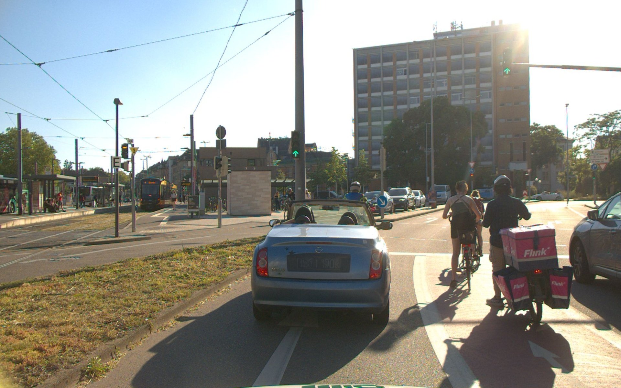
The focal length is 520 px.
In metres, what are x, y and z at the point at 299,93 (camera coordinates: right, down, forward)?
(-0.50, -2.93, 16.45)

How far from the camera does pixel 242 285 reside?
27.9 ft

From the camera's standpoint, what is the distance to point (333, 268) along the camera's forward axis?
19.3ft

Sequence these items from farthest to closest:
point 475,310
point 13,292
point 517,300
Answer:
point 13,292, point 475,310, point 517,300

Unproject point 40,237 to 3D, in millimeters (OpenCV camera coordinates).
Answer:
(-10859, 1757, 20642)

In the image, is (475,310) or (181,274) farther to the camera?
(181,274)

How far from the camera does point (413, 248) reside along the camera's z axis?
14.2m

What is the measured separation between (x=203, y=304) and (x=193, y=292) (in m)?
0.24

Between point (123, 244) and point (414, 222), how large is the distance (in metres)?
13.7

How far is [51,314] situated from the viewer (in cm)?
600

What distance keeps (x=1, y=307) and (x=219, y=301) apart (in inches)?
105

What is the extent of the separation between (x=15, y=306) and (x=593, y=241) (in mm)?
8726

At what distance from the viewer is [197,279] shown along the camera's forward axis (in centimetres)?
834

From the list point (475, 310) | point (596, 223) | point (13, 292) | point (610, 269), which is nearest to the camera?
point (475, 310)

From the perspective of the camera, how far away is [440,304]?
7.16 m

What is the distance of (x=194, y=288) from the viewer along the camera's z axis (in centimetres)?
764

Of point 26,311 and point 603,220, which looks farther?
point 603,220

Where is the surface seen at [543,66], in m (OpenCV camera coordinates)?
(7.43, -3.88, 17.05)

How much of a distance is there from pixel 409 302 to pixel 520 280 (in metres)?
1.76

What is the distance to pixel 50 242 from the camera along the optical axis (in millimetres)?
18176

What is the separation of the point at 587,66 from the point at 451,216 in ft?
36.4

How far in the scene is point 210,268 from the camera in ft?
31.0
